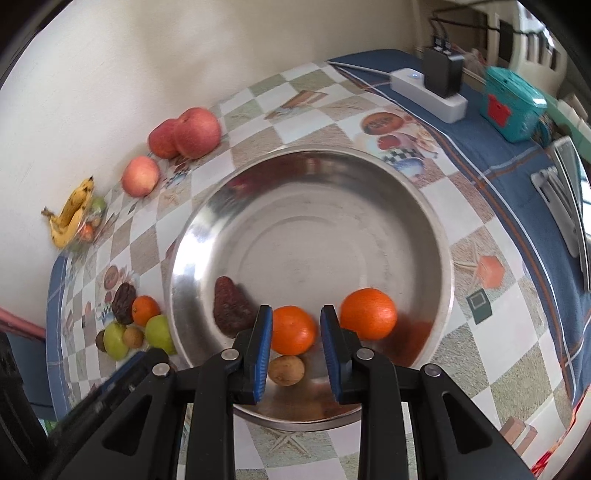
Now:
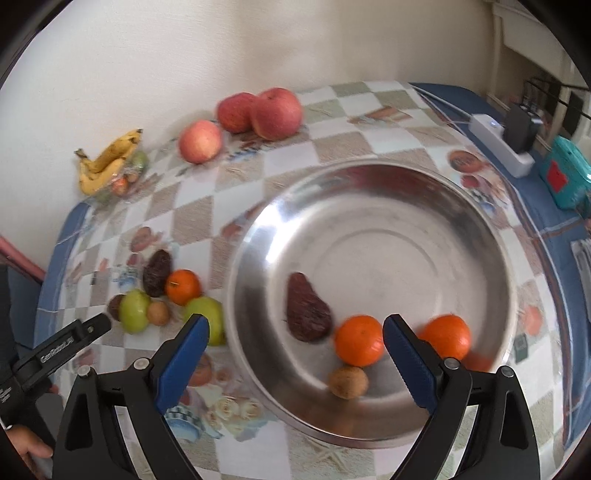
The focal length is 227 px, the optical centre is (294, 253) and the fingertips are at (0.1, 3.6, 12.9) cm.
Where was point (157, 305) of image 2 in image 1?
[130, 331]
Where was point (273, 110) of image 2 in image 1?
[189, 132]
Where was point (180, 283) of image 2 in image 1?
[139, 309]
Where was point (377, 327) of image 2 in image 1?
[301, 315]
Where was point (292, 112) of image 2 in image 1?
[207, 127]
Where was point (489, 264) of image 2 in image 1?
[414, 225]
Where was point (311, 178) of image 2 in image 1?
[220, 188]
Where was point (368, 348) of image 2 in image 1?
[298, 336]
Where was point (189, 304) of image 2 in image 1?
[147, 325]
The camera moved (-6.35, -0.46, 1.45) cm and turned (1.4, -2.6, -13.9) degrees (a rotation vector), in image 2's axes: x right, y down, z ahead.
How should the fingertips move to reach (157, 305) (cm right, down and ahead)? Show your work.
In image 1: (130, 331)
Lens distortion: too large to triangulate
Estimated depth ≈ 20.0 cm
Right of the camera ≈ -14.2 cm
Down from the camera ≈ 5.4 cm
From the fingertips = (right, down, depth) − fingertips = (-14.2, 5.4, 20.0) − (0.1, 3.6, 12.9) = (-14.3, 1.8, 7.1) cm
Would closing now pinch that exact spot? no
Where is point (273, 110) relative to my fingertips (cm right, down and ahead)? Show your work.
In image 1: (189, 132)
Lens distortion: too large to triangulate
Estimated depth ≈ 26.0 cm
Right of the camera ≈ -2.9 cm
Down from the camera ≈ -19.1 cm
From the fingertips = (right, down, depth) − fingertips = (-2.9, -19.1, 26.0) − (0.1, 3.6, 12.9) = (-3.0, -22.7, 13.1) cm
Would closing now pinch that exact spot? no
